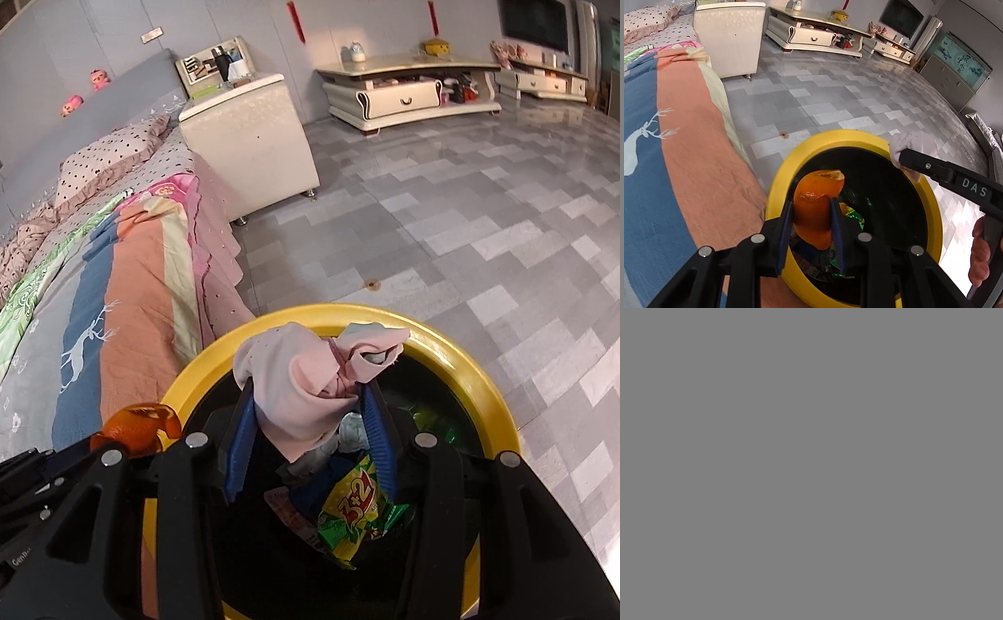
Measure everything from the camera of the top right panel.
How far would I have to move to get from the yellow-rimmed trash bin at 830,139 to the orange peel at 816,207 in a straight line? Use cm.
The yellow-rimmed trash bin at 830,139 and the orange peel at 816,207 are 15.3 cm apart.

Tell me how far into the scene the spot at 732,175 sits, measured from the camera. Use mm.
From the lens, the spot at 732,175 is about 207 mm away.

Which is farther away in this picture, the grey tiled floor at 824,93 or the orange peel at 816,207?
Of the pair the grey tiled floor at 824,93 and the orange peel at 816,207, the one farther out is the grey tiled floor.

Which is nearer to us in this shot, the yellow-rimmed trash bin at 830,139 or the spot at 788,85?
Of the yellow-rimmed trash bin at 830,139 and the spot at 788,85, nearest the camera position is the yellow-rimmed trash bin at 830,139.

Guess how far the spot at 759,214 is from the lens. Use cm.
The spot at 759,214 sits 19.2 cm from the camera.

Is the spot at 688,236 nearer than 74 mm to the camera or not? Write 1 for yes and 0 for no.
0

